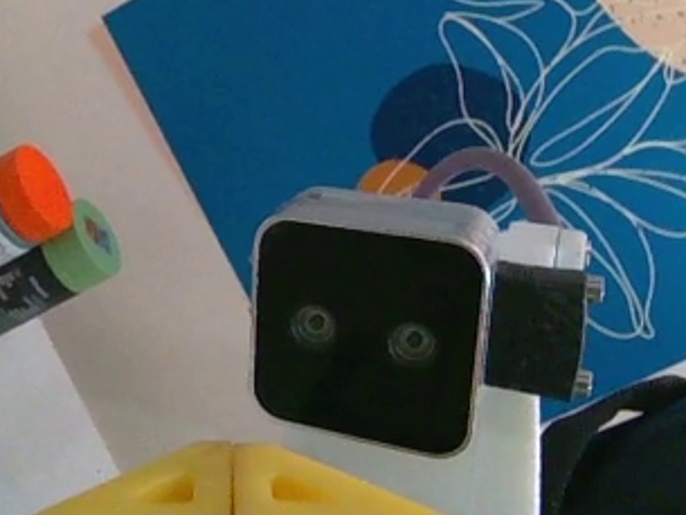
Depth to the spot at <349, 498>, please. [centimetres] 8.1cm
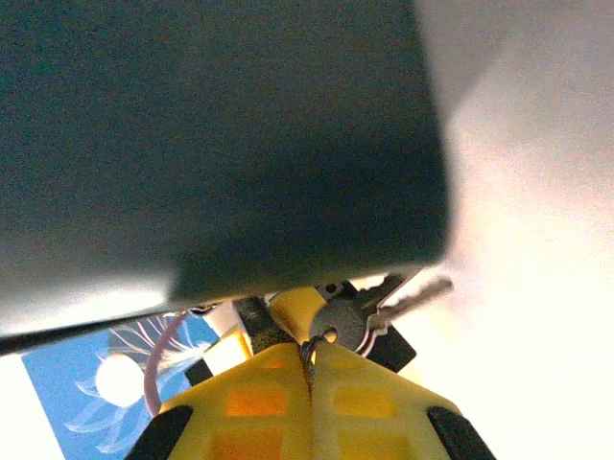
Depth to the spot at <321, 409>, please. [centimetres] 6.3cm
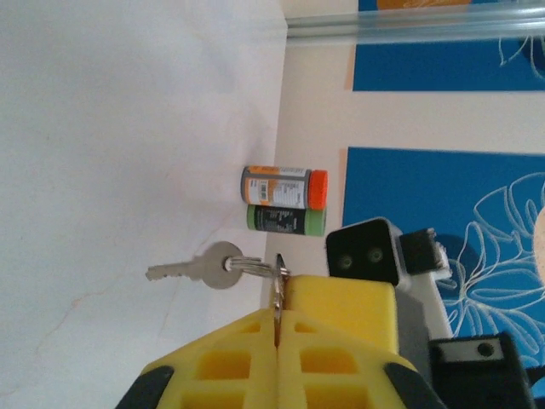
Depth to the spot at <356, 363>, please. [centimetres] 6.5cm
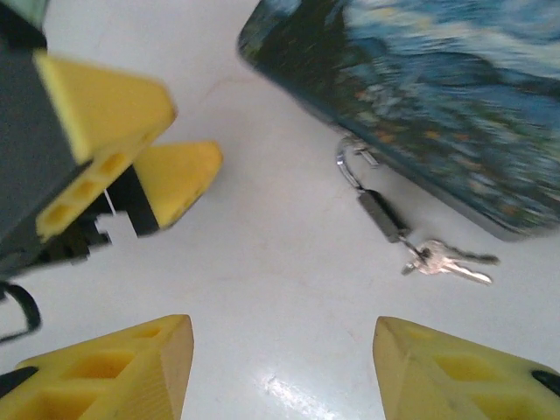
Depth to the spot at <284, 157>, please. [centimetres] 25.5cm
